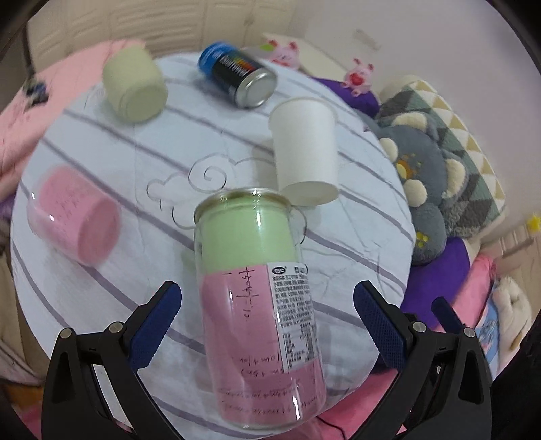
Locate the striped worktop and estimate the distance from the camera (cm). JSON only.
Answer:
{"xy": [355, 237], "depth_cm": 19.6}

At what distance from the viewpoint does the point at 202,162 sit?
0.19m

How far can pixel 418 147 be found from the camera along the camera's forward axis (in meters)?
0.54

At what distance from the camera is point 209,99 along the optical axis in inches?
9.27

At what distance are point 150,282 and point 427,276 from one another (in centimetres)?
58.5

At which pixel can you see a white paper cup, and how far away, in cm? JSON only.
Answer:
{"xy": [304, 149], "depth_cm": 15.9}

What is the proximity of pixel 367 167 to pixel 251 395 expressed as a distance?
27.5cm

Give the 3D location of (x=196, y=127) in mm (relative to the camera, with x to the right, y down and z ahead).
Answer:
(-78, -108, 210)

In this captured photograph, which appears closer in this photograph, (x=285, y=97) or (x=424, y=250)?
(x=285, y=97)

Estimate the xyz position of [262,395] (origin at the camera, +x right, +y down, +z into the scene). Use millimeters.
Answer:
(-1, 80, 73)

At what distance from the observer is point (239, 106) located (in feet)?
0.76

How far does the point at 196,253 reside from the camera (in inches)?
4.74

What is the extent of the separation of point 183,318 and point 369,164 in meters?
0.28

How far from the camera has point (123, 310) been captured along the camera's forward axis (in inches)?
4.72

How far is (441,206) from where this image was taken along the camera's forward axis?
0.53 m

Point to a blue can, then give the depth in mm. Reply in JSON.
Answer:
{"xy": [237, 74], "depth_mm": 198}

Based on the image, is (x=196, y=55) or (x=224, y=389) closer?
(x=224, y=389)

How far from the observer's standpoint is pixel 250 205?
11.2 centimetres

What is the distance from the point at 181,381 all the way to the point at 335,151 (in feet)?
0.74

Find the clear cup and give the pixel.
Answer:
[257, 305]

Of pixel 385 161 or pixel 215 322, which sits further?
pixel 385 161
